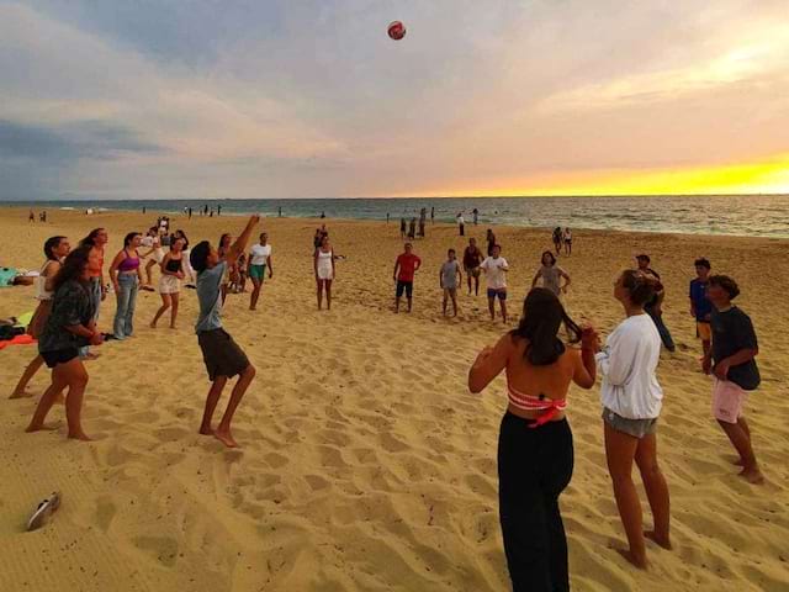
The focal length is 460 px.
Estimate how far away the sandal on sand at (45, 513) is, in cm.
306.4
